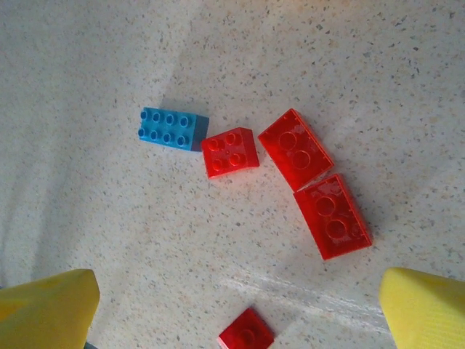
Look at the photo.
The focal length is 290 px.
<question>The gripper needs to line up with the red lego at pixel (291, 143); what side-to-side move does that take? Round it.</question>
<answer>Right 4 centimetres.</answer>
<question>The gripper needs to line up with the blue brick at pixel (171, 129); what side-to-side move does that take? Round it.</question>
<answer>Left 6 centimetres.</answer>
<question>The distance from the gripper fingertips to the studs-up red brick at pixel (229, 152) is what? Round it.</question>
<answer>Roughly 14 centimetres.</answer>
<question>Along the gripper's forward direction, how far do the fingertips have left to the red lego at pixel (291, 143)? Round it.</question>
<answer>Roughly 11 centimetres.</answer>
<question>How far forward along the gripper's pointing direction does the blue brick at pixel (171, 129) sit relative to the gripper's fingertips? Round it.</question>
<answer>Roughly 17 centimetres.</answer>
